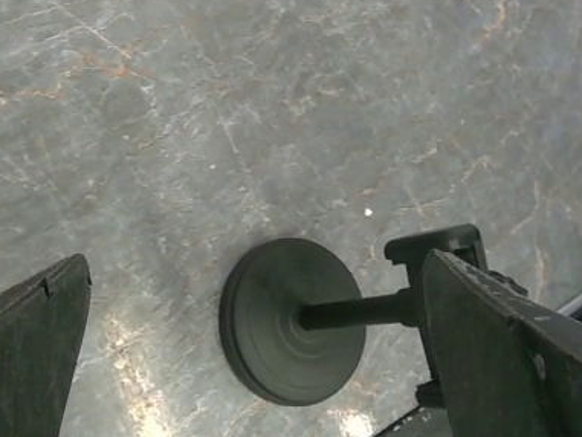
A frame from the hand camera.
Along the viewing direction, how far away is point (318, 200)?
The camera is 455 mm from point (318, 200).

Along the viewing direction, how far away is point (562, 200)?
The camera is 624 mm from point (562, 200).

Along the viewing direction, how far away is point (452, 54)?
The camera is 581 mm from point (452, 54).

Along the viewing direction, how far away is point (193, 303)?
The camera is 384 mm from point (193, 303).

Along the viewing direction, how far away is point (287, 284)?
The camera is 405 mm from point (287, 284).

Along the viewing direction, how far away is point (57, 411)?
The camera is 125 mm from point (57, 411).

